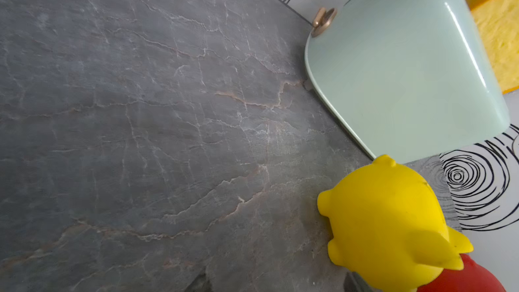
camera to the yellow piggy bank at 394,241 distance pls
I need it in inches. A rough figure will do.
7 inches.
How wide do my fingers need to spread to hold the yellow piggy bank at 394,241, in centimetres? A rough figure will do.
11 centimetres.
